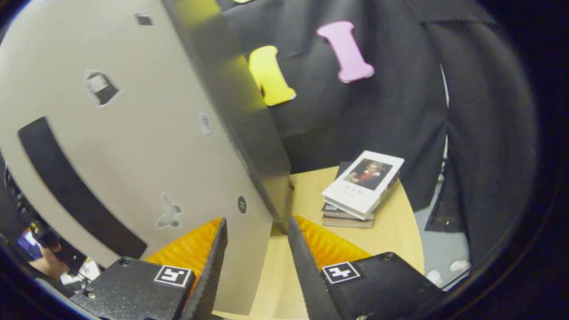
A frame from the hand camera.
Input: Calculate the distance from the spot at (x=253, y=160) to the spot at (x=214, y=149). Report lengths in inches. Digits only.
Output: 4.8
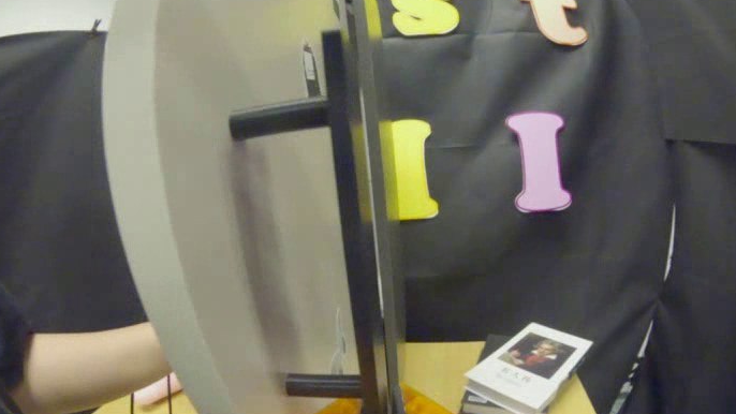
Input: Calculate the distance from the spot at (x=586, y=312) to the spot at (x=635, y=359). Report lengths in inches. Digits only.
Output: 13.6
